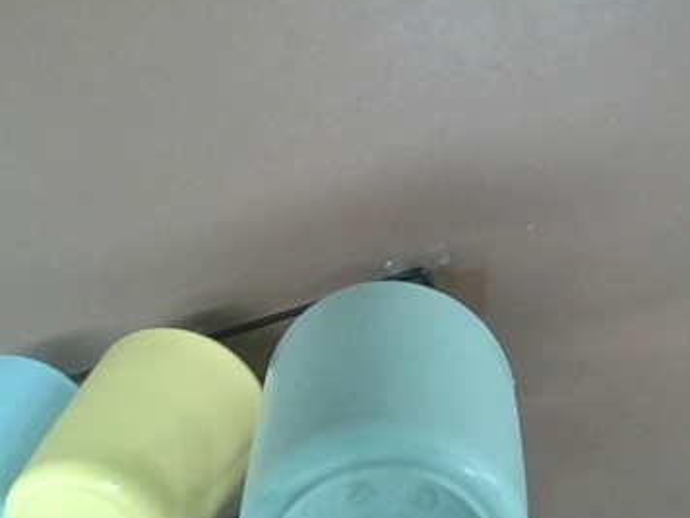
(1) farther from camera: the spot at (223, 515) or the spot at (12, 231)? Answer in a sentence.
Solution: Of the spot at (223, 515) and the spot at (12, 231), the one with the larger depth is the spot at (12, 231).
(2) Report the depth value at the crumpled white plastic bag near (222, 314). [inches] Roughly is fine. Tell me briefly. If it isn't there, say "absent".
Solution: absent
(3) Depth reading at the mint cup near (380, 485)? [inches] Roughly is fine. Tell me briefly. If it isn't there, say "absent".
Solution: The depth of the mint cup near (380, 485) is 5 inches.
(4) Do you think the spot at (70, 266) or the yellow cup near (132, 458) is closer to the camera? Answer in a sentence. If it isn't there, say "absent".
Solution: Comparing how far the spot at (70, 266) and the yellow cup near (132, 458) are from the camera, the nearer is the yellow cup near (132, 458).
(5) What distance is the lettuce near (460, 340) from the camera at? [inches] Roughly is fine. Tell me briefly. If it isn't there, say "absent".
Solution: absent
